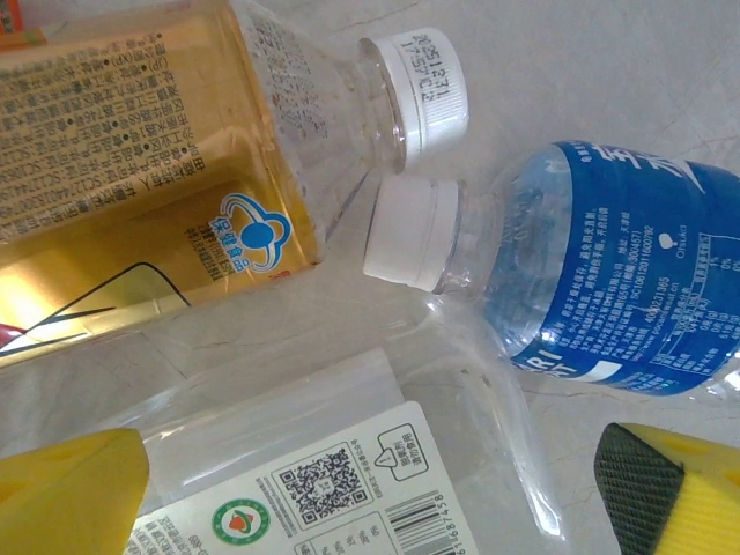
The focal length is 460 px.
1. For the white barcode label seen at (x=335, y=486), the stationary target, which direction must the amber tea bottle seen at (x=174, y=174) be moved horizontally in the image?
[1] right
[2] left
1
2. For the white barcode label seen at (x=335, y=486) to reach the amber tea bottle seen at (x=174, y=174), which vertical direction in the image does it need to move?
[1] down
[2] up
2
